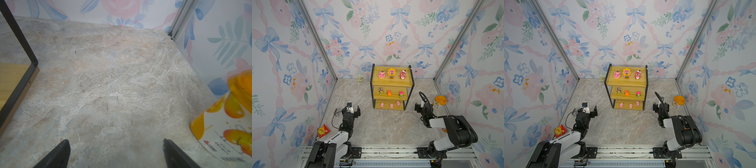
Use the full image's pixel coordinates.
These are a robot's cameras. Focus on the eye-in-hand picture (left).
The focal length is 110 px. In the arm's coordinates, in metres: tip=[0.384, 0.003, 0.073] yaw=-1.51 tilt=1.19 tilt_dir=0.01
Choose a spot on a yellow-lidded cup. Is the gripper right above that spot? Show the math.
Yellow-lidded cup: pixel (237, 118)
Spot straight below the gripper: (109, 157)
Offset right in the picture ≈ 0.131 m
Offset up in the picture ≈ 0.024 m
Picture right, in the arm's axes = (cos(yaw), sin(yaw)) = (cos(-1.51), sin(-1.51)) = (0.061, -0.998)
Picture up, in the arm's axes = (-sin(yaw), cos(yaw)) = (0.998, 0.061)
Move = offset right * picture right + offset up * picture up = 0.131 * (0.061, -0.998) + 0.024 * (0.998, 0.061) = (0.032, -0.129) m
Goal = tip + move = (0.384, 0.003) + (0.032, -0.129) = (0.416, -0.126) m
Distance to move = sqrt(0.032^2 + (-0.129)^2) = 0.133 m
Lined up (within 0.02 m)? 0.133 >= 0.02, so no
